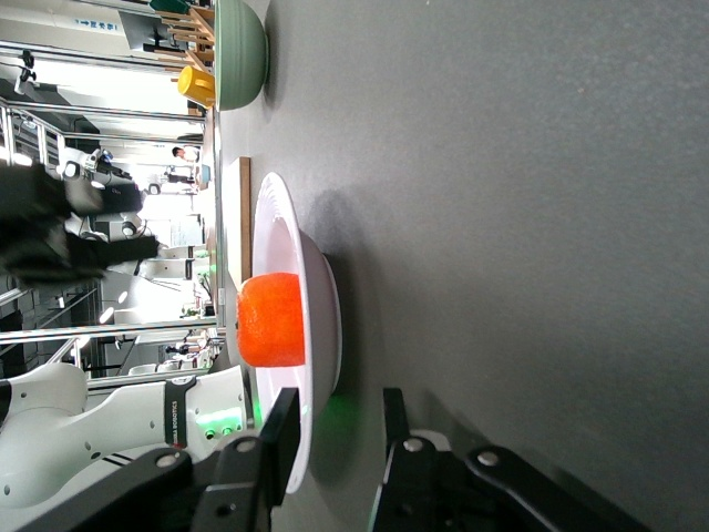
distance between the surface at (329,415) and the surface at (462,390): 17.4 cm
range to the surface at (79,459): 65.8 cm
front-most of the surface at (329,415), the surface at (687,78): The surface at (687,78)
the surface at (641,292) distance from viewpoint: 8.8 cm
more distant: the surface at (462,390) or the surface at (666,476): The surface at (462,390)
